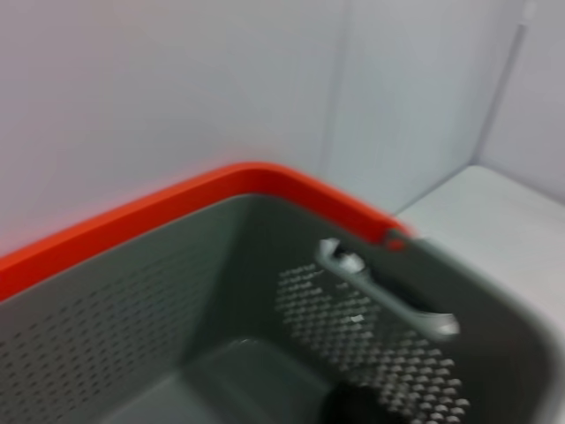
depth at the point at <22, 359>: 33.3 cm
lens-to-point at <357, 325> distance: 41.7 cm
measured depth of the point at <307, 112>: 44.2 cm
distance between the point at <16, 223> and the point at <307, 112>: 24.0 cm
direct distance the point at <265, 178>–the point at <426, 194>: 38.8 cm
